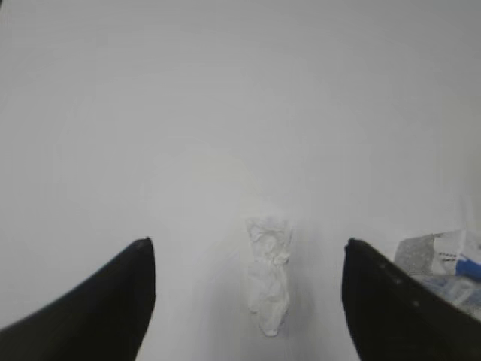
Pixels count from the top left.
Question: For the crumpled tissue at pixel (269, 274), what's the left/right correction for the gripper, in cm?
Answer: 2.1 right

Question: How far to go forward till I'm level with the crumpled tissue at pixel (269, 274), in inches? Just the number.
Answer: 7.2

